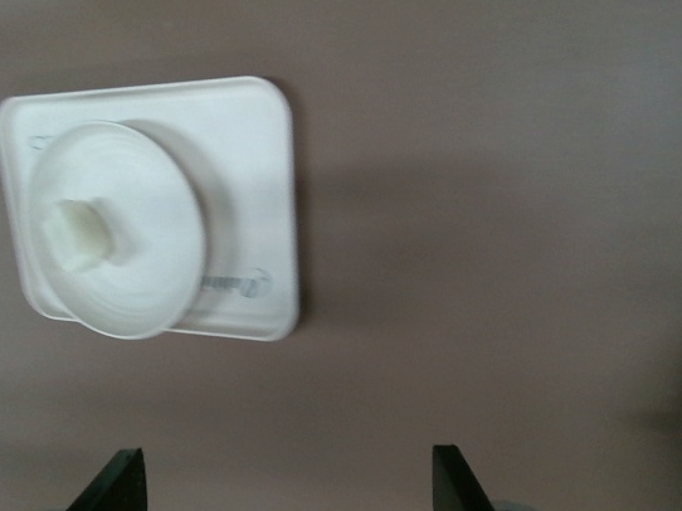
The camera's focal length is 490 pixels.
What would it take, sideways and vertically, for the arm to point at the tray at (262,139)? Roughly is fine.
left by 3cm, up by 14cm
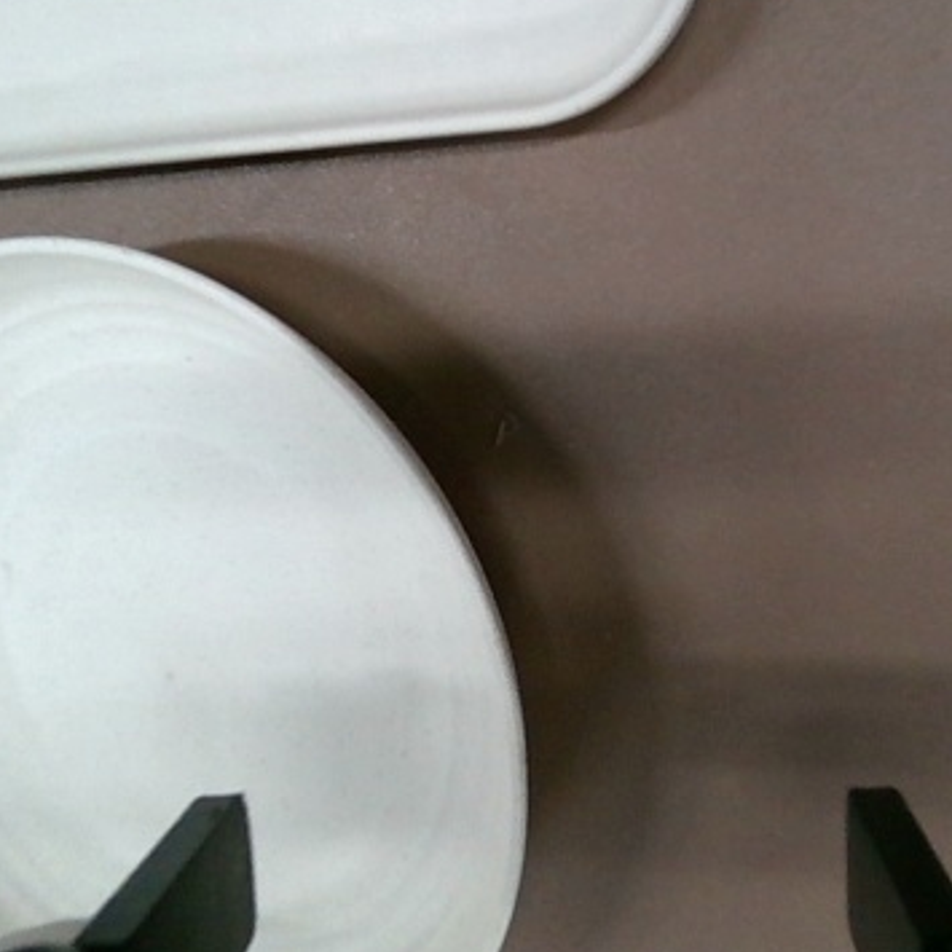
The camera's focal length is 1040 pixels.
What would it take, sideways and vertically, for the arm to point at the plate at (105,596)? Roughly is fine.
left by 11cm, up by 1cm
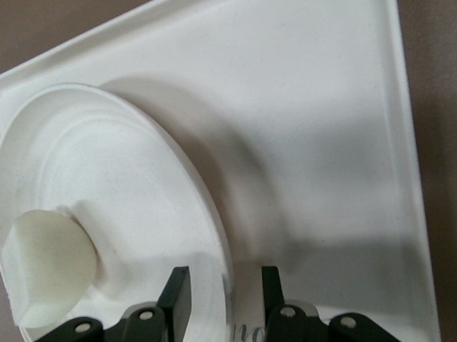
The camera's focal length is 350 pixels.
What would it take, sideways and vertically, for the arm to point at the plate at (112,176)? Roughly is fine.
left by 7cm, up by 5cm
